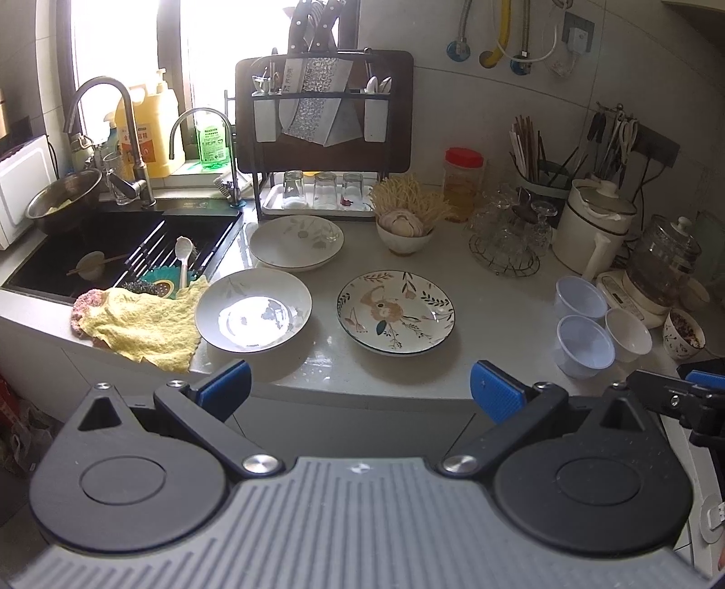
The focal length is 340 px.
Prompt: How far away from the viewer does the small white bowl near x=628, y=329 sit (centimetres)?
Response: Maybe 50.9 cm.

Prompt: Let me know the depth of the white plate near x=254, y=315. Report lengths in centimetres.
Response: That's 52.2 cm.

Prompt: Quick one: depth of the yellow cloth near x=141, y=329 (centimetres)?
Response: 46.9 cm from the camera.

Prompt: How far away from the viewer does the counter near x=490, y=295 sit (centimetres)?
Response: 60.0 cm, roughly.

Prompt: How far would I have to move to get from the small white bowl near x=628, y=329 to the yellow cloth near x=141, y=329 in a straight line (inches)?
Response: 34.7 in or so.

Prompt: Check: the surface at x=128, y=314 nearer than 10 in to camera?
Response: no

